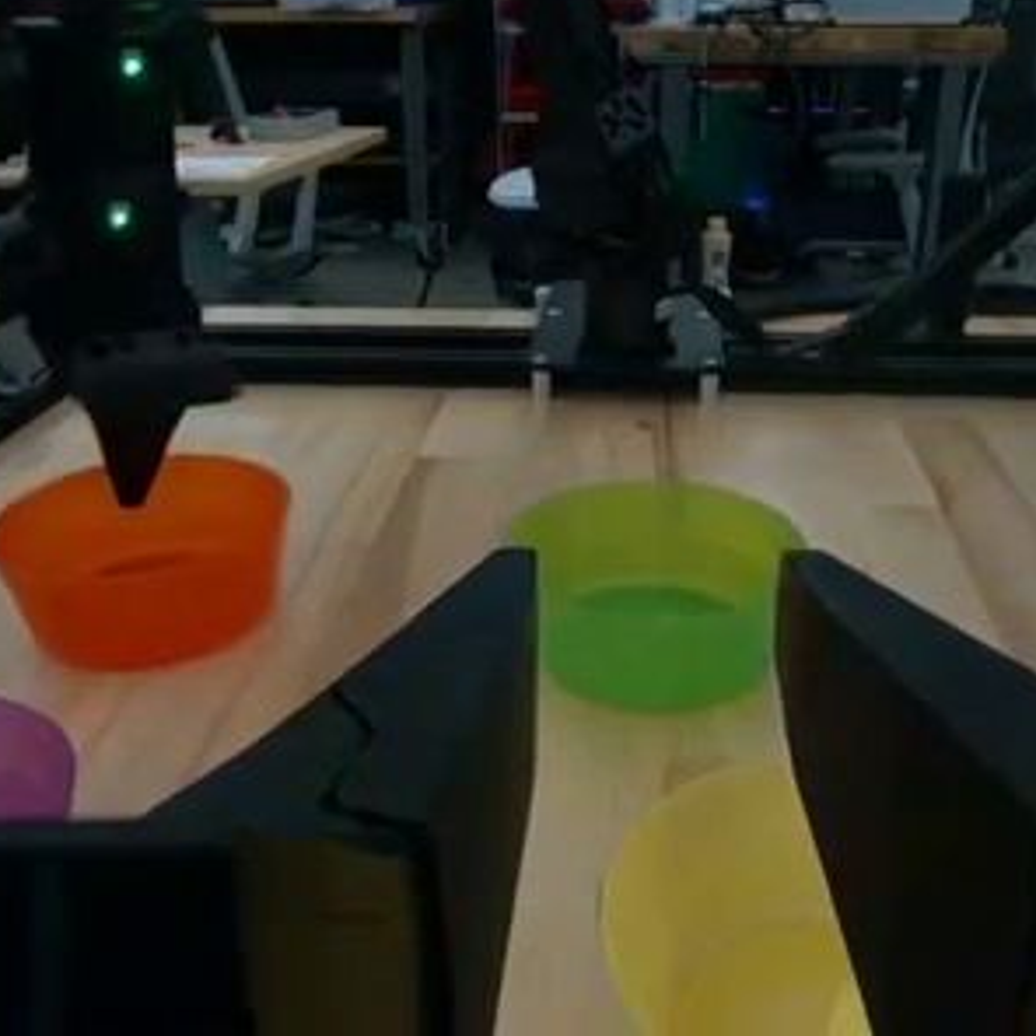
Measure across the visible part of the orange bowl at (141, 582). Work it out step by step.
True span ≈ 10.4 cm
Edges: (7, 587), (280, 543)
Span in pixels = √((280 - 7)² + (587 - 543)²) = 277 px
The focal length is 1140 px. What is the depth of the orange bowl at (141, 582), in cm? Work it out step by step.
Depth = focal length × true span / span in pixels = 1140 × 10.4 / 277 = 42.8 cm
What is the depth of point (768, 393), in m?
0.732
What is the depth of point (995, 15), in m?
2.408
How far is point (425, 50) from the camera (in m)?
3.689
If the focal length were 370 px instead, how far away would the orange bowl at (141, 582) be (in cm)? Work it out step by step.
Depth = focal length × true span / span in pixels = 370 × 10.4 / 277 = 13.9 cm
